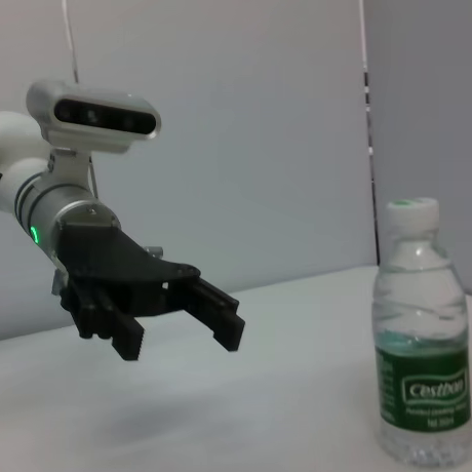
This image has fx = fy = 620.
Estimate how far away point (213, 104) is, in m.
0.829
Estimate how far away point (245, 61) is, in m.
0.830
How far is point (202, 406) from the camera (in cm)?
54.4
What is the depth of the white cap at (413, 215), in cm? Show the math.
Actual size ≈ 2.2 cm
Endpoints: (413, 199), (413, 234)
Size in pixels = 234 - 199 = 35 px
Distance from the camera = focal length * actual size / size in pixels = 620 * 2.2 / 35 = 39.0 cm
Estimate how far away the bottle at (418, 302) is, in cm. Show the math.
Actual size ≈ 17.2 cm
Endpoints: (414, 199), (426, 466)
Size in pixels = sqrt((426 - 414)^2 + (466 - 199)^2) = 267 px
Distance from the camera = focal length * actual size / size in pixels = 620 * 17.2 / 267 = 39.9 cm
